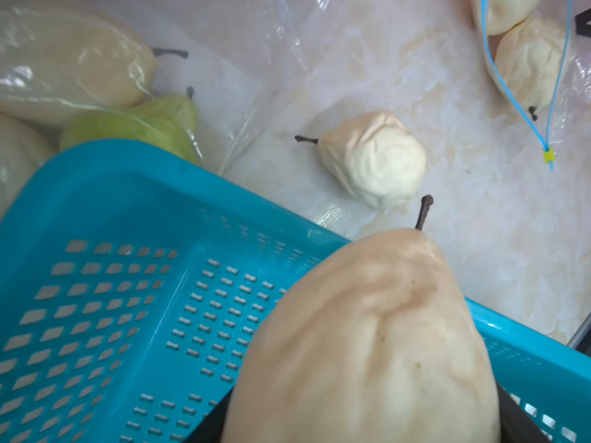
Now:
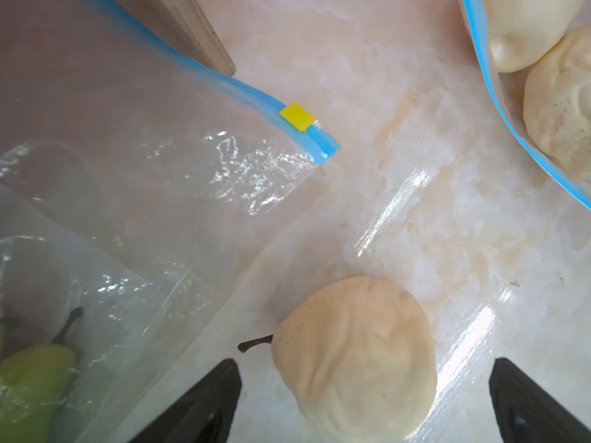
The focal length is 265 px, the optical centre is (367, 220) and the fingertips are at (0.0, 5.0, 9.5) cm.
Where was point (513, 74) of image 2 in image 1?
[493, 37]
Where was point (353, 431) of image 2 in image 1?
[376, 176]
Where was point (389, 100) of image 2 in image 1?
[413, 28]
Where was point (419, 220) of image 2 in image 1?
[418, 111]
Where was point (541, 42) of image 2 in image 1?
[511, 15]
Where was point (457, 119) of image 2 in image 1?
[453, 57]
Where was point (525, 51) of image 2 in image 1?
[502, 20]
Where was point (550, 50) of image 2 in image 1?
[516, 25]
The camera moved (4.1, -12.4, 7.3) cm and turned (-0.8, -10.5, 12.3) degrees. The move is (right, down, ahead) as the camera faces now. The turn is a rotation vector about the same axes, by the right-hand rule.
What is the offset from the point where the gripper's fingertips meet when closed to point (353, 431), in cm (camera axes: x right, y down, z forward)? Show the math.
Match in image 1: (376, 176)
Lens distortion: small
Corrected for the turn = (376, 176) rotated by (0.8, 10.5, -12.3) degrees = (415, 165)
Disparity in y = 165 - 431 = -266 px
Pixels from centre = 165 - 220 = -55 px
Depth = (focal length * move down - pixels from centre * move ahead) / disparity = (265 * (-12.4) - (-55) * 7.3) / (-266) = (-3286 - (-401.5)) / (-266) = -2884.5 / (-266) = 10.8 cm
Right of the camera: about -0.5 cm
Down from the camera: about 8.0 cm
From the fingertips = (right, down, depth) - fingertips = (-0.5, 8.0, 10.8) - (0.0, 5.0, 9.5) = (-0.5, 3.0, 1.3) cm
Would the fingertips close on that exact spot? no
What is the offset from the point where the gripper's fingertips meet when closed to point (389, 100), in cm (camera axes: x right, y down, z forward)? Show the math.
Match in image 1: (413, 28)
Lens distortion: small, but non-square pixels can throw off triangulation
Estimated depth: about 19.4 cm
Right of the camera: about 1.7 cm
Down from the camera: about -8.2 cm
From the fingertips = (right, down, depth) - fingertips = (1.7, -8.2, 19.4) - (0.0, 5.0, 9.5) = (1.7, -13.2, 9.9) cm
Would the fingertips close on that exact spot? no
